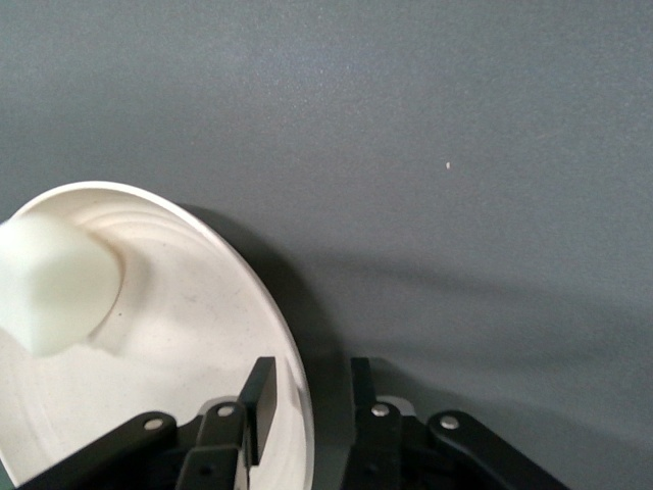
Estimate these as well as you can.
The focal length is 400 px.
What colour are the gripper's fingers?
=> Mostly black
Can you tell how far the spot seen at (52, 286) is from the camera in cm? A rough figure will do. Leave out the unit.
=> 16
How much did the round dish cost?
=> The photo can't tell me what the dish cost.
I want to know how far the point at (393, 227) is from the camera. (in cm) A rough figure will do. Leave out the unit.
=> 15
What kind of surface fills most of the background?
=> It is a plain, smooth grey surface.
What's the distance to the plate seen at (205, 306) from the camera position in cm? A rough figure will do. Leave out the unit.
=> 18
